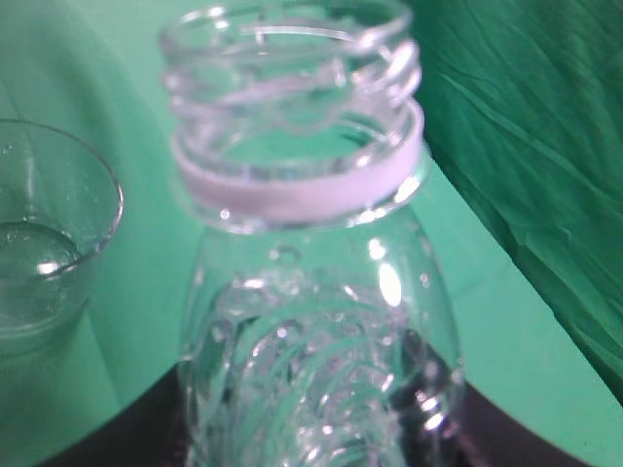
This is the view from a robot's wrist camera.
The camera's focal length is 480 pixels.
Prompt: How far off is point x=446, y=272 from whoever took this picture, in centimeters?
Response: 40.8 centimeters

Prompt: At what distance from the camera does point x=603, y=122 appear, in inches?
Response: 15.8 inches

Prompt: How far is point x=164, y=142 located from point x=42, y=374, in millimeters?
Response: 183 millimeters

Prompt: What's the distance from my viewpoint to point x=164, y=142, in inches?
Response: 14.2 inches

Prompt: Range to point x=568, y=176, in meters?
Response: 0.429 meters

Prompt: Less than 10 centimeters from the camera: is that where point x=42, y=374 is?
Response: no

